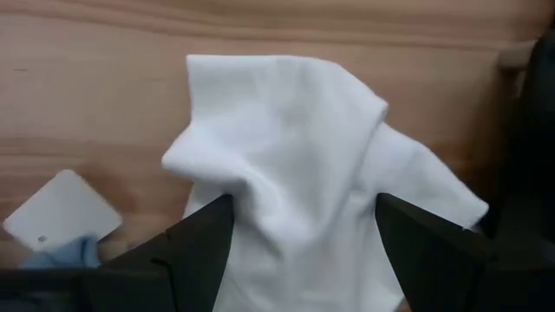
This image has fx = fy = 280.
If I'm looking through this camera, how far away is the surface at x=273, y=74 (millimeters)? It's 118mm away.
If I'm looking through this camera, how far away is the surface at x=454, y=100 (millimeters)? It's 155mm away.
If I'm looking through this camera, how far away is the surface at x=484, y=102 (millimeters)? It's 157mm away.
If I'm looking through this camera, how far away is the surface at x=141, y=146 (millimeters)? It's 145mm away.
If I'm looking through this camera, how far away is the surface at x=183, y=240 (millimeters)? It's 68mm away.
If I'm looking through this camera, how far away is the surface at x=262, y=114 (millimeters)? It's 119mm away.
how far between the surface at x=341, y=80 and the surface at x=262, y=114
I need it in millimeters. It comes to 36mm.
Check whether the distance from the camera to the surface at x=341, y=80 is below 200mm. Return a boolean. true
